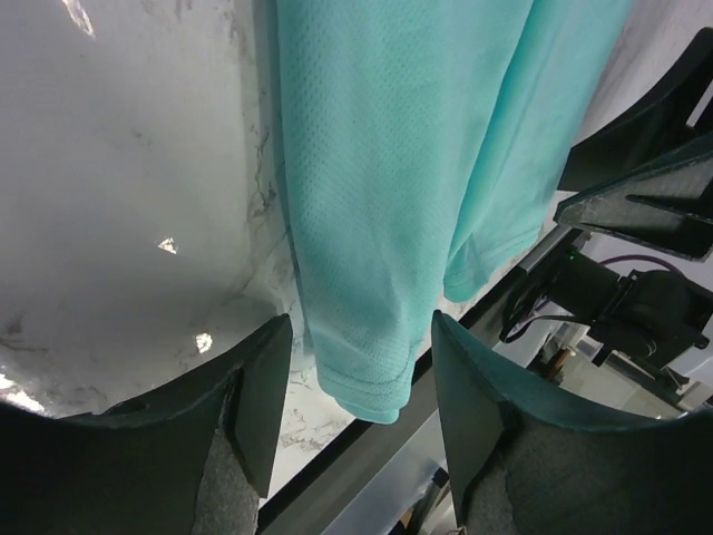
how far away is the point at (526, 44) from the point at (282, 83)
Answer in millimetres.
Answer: 105
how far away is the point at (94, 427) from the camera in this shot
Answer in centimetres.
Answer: 4.2
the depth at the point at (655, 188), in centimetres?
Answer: 22.6
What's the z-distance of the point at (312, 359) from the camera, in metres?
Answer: 0.190
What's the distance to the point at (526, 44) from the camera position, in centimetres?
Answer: 15.6
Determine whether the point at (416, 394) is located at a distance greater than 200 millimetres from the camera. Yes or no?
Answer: Yes
